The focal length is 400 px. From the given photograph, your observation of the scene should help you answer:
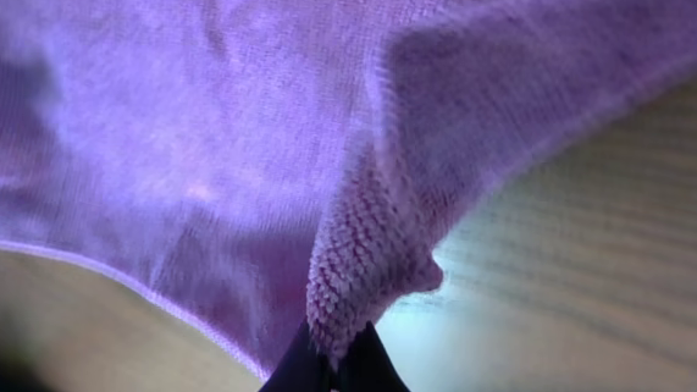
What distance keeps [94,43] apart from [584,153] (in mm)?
182

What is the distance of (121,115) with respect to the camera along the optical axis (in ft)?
0.545

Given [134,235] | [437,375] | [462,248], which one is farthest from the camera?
[134,235]

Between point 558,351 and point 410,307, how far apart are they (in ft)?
0.171

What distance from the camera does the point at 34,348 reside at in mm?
282

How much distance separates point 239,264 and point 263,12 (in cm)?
10.5

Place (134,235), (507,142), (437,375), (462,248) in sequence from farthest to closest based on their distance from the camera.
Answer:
(134,235), (437,375), (462,248), (507,142)

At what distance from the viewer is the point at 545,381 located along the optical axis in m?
0.147

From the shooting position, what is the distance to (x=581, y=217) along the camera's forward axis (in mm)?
121

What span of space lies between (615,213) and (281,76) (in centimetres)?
11.4

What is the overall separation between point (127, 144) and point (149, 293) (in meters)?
0.076

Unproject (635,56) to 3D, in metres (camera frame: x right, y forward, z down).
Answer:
(0.072, 0.100, -0.035)

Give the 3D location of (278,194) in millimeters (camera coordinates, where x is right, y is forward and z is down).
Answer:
(-28, 157, -1)

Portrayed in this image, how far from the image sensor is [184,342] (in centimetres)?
21.4

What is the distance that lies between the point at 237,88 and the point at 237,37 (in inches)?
0.72

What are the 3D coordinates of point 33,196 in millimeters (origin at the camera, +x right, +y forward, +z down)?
(-167, 202, 0)

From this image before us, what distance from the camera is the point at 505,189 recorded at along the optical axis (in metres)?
0.125

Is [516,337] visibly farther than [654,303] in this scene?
Yes

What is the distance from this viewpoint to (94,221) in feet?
0.645

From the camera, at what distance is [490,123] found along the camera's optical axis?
0.377ft

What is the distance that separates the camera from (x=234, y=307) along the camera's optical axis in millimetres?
181

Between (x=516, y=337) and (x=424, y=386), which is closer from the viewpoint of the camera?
(x=516, y=337)

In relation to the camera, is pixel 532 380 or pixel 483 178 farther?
pixel 532 380
